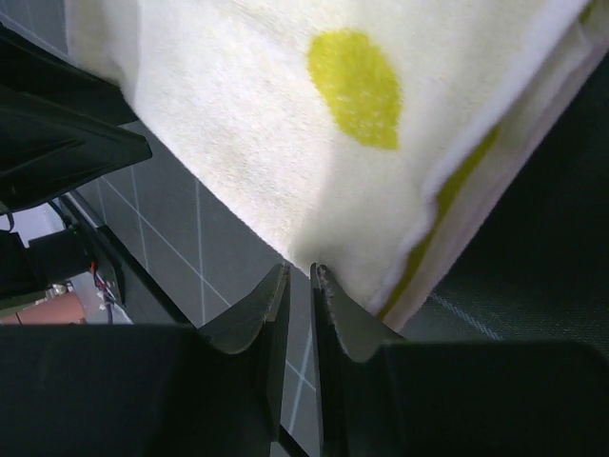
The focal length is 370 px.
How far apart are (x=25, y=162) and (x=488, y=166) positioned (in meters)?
0.215

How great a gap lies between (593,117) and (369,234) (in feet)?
0.215

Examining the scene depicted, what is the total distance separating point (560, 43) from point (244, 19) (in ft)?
0.336

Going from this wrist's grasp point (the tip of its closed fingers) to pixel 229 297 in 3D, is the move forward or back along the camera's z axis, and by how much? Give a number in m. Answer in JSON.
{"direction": "forward", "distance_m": 0.109}

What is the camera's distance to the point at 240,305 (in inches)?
3.91

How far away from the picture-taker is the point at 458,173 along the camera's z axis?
10.0 cm

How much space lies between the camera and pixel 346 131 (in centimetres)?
11.8

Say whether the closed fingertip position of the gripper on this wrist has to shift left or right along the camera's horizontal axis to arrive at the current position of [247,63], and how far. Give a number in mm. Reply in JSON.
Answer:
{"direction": "left", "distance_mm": 19}

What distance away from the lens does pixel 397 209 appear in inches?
4.49

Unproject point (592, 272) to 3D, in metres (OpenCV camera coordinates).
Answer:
(0.074, 0.012, 0.096)

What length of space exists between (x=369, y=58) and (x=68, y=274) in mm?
497

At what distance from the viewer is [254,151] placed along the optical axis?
0.153 m

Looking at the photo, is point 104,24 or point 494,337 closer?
point 494,337

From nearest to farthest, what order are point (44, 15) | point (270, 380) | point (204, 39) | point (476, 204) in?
point (270, 380), point (476, 204), point (204, 39), point (44, 15)

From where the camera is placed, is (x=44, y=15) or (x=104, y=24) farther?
(x=44, y=15)

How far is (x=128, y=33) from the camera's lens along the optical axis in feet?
0.657

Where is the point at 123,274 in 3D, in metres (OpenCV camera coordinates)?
(-0.219, 0.056, 0.444)

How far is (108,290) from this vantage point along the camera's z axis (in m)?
0.508

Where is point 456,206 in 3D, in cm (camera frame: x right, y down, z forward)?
(4.3, -0.6, 10.5)

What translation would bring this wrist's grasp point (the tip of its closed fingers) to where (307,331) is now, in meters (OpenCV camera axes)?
(0.004, 0.038, 0.053)

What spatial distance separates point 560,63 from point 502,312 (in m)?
0.073

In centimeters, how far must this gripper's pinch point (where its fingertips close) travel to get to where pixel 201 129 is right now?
8.3

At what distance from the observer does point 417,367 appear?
1.27 inches

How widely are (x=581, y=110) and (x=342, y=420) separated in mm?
87

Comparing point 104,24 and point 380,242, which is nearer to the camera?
point 380,242

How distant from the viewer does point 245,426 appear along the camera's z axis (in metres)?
0.064

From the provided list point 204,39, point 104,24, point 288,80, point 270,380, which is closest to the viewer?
point 270,380
